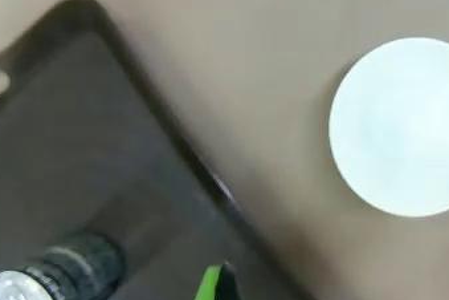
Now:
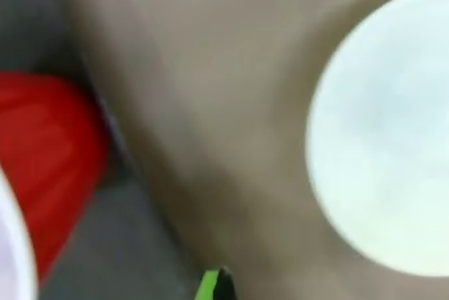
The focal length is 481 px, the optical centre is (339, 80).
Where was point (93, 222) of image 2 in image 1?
[197, 254]
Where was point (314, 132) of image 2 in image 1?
[333, 142]
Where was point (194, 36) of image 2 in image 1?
[246, 114]
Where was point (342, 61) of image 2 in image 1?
[339, 99]
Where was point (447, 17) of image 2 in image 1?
[389, 63]
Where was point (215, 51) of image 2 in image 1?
[261, 120]
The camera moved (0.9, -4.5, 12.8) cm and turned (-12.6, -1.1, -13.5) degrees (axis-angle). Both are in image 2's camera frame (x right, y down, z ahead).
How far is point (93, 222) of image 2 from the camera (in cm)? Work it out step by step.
Same point in image 1: (197, 254)
Lens distortion: too large to triangulate
Estimated depth ~ 21.2 cm
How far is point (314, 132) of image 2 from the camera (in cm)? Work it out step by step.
Same point in image 1: (333, 142)
Lens distortion: small
With the camera's turn undone = (333, 142) rotated by (12.6, 1.1, 13.5) degrees = (340, 35)
Disparity in y = 35 - 132 = -97 px
Pixels from centre = 35 - 80 = -45 px
Depth = (focal length * move down - pixels from centre * move ahead) / disparity = (481 * (-4.5) - (-45) * 12.8) / (-97) = (-2164.5 - (-576)) / (-97) = -1588.5 / (-97) = 16.4 cm
